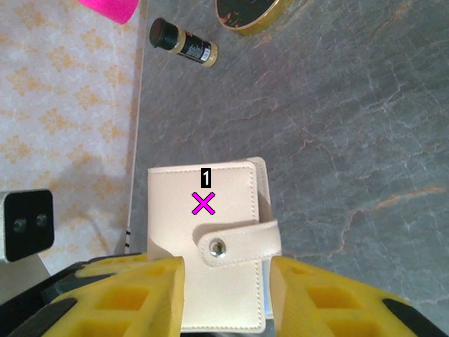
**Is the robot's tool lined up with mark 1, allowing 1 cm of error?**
no

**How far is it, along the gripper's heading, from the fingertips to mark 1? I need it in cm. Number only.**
7.4

